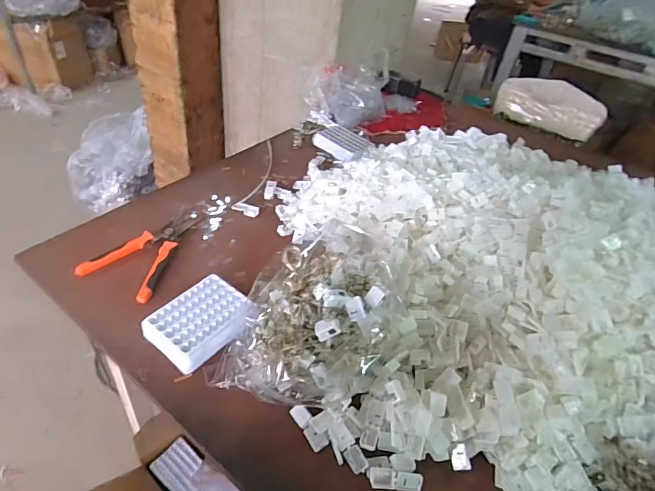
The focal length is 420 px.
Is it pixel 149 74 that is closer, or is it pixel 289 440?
pixel 289 440

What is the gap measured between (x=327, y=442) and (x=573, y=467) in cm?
26.6

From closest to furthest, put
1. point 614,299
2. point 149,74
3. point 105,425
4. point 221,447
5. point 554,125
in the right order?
point 221,447, point 614,299, point 105,425, point 149,74, point 554,125

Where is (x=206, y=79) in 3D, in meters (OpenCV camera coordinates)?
(-0.413, -0.568, 1.393)

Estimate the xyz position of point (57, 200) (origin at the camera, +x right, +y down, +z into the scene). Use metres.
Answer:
(-1.483, -0.248, 2.178)

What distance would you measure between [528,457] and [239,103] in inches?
50.99

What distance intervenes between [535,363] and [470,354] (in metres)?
0.075

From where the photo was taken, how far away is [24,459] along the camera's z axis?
103.9 cm

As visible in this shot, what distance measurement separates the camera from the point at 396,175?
71.0 centimetres

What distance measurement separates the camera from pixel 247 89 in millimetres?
1357

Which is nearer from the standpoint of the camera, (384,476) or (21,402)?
(384,476)

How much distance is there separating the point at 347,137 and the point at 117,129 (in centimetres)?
115.7

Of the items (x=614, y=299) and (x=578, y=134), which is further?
(x=578, y=134)

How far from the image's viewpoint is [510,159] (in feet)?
2.759

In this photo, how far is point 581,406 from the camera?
0.485 m

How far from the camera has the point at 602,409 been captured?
0.499m

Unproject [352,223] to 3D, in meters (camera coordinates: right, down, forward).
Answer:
(0.041, -0.037, 0.709)

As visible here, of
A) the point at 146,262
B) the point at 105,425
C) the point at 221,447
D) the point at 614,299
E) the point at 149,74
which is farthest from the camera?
the point at 149,74

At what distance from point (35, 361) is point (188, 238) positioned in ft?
3.272

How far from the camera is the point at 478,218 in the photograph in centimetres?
65.4

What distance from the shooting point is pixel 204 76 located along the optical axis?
4.527ft

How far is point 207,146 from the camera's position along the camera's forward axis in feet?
5.006

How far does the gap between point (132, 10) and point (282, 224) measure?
1.032 meters
